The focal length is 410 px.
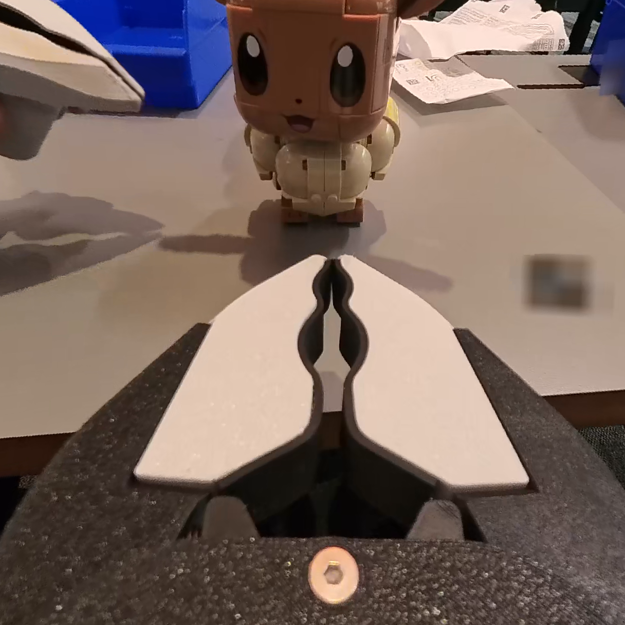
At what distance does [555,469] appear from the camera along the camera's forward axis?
6.6cm

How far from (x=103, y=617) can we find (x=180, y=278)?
181mm

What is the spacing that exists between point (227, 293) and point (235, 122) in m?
0.21

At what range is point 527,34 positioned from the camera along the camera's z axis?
42.5 cm

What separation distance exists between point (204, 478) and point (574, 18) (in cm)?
265.6

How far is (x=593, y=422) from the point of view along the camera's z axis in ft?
0.60

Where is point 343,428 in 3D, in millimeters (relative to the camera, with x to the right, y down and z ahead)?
(6, 21, 77)

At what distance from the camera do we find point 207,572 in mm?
53

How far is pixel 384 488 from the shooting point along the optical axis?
72 mm

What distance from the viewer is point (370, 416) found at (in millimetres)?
75

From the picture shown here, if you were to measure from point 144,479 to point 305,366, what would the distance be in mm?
34

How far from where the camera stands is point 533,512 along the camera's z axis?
0.200 ft

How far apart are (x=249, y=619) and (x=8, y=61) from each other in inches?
8.11

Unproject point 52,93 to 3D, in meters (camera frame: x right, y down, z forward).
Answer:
(-0.110, -0.093, 0.176)

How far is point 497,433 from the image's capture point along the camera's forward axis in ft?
0.24

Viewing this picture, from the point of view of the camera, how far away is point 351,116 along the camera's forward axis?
0.15m

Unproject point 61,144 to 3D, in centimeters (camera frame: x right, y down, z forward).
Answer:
(-19.1, -13.0, 32.1)
